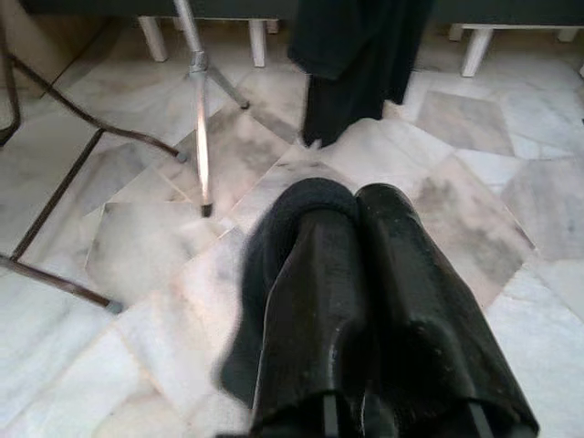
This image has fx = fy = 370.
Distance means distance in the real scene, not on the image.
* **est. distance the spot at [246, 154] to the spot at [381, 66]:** 436 mm
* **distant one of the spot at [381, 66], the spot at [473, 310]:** The spot at [381, 66]
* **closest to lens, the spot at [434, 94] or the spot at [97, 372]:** The spot at [97, 372]
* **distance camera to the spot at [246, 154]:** 1063 mm
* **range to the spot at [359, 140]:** 1081 mm
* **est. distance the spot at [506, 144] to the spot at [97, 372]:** 1169 mm
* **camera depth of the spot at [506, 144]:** 1049 mm
